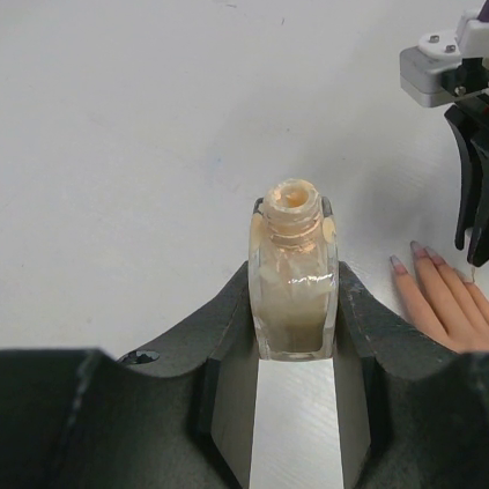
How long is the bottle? 0.050 meters
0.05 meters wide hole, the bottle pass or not yep
